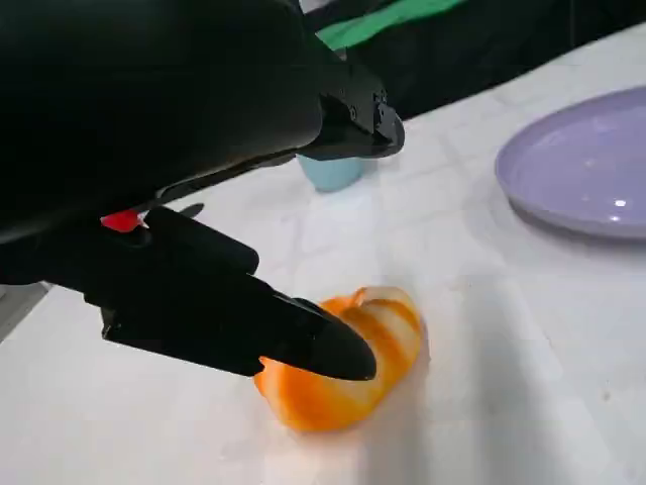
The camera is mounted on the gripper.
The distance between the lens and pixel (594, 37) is 66 cm.
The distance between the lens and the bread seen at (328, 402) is 21 cm.
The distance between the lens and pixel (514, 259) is 28 cm.
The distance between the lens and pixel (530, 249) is 28 cm.
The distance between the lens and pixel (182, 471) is 24 cm.
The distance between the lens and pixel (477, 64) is 70 cm.
